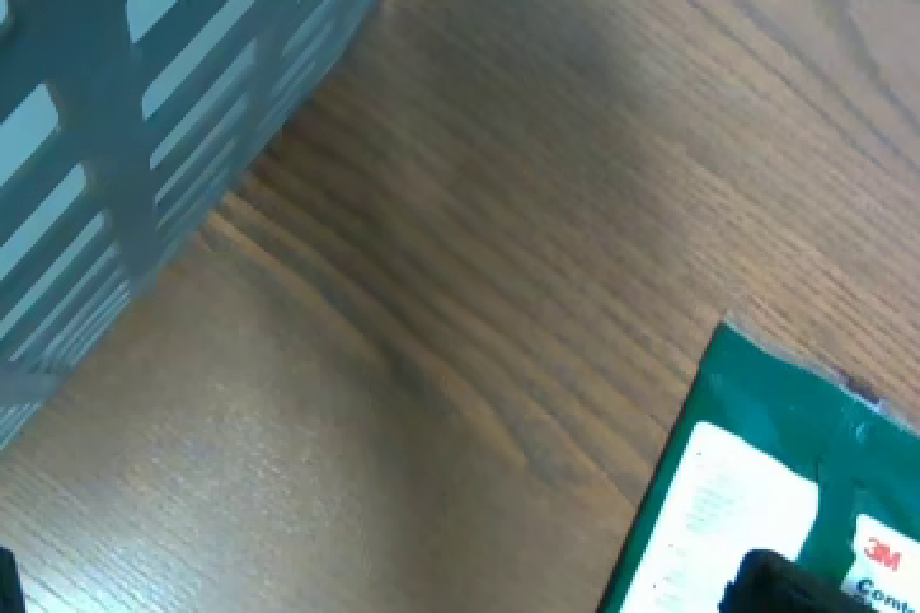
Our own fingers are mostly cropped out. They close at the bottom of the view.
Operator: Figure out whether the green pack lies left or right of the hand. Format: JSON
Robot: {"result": "right"}
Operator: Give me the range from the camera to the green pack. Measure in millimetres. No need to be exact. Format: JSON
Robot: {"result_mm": 304}
